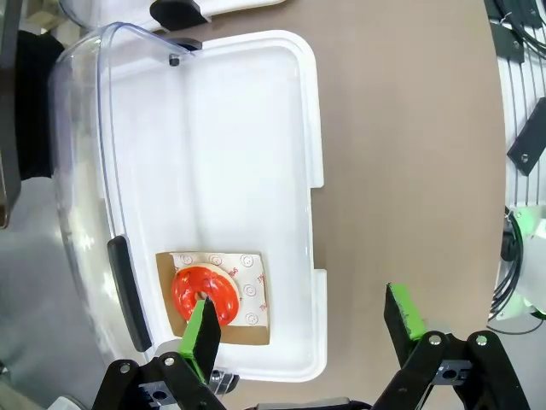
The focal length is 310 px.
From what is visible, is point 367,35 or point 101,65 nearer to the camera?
point 101,65

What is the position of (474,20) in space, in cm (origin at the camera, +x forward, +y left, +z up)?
(28.0, -25.8, 24.0)

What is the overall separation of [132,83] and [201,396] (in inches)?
15.53

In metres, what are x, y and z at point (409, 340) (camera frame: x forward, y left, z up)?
(0.099, -0.050, -0.048)

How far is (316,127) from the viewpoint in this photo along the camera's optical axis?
32.2 cm

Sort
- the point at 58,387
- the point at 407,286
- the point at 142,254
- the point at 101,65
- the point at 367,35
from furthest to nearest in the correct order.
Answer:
1. the point at 58,387
2. the point at 142,254
3. the point at 407,286
4. the point at 367,35
5. the point at 101,65

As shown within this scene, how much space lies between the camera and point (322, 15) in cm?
31.5

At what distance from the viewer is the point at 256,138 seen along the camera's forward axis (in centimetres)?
35.5

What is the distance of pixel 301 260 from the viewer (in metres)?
0.378

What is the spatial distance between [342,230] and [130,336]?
0.261m

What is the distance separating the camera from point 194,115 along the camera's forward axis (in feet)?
1.181

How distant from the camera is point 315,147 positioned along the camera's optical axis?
1.068 feet

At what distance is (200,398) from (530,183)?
0.622 meters

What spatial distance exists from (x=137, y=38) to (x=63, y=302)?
206.1 centimetres

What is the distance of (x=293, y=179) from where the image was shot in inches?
14.12

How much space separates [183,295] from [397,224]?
28.4cm

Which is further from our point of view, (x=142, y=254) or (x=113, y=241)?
(x=142, y=254)

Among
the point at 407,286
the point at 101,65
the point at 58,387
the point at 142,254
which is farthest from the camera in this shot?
the point at 58,387

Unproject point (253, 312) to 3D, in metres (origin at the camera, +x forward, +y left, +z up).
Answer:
(0.404, 0.025, -0.140)

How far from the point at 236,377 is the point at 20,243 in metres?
2.111

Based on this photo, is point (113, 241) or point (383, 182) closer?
point (113, 241)

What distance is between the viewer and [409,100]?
12.66 inches

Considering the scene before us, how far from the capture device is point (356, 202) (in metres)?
0.358
